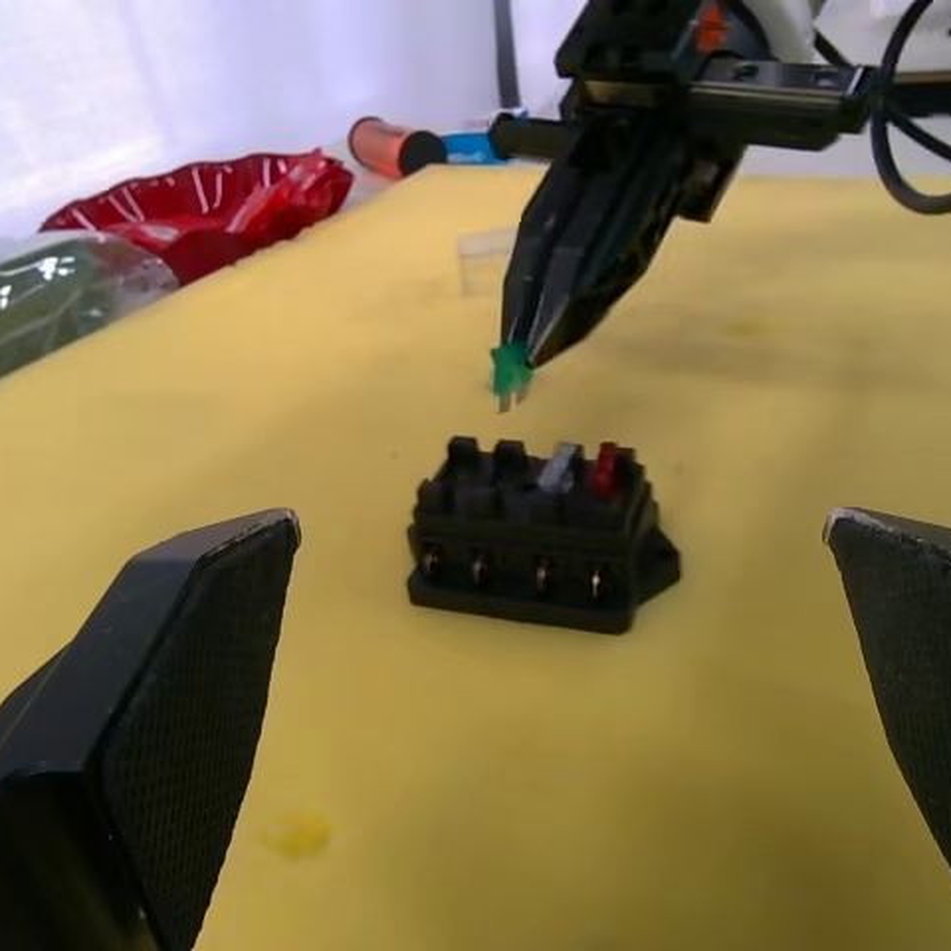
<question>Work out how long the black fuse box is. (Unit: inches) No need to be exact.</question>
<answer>It measures roughly 3 inches.</answer>
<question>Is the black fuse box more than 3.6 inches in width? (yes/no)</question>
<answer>No.</answer>
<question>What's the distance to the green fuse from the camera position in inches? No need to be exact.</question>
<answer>I'd estimate 8 inches.</answer>
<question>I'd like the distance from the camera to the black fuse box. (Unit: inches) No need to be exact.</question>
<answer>That's 8 inches.</answer>
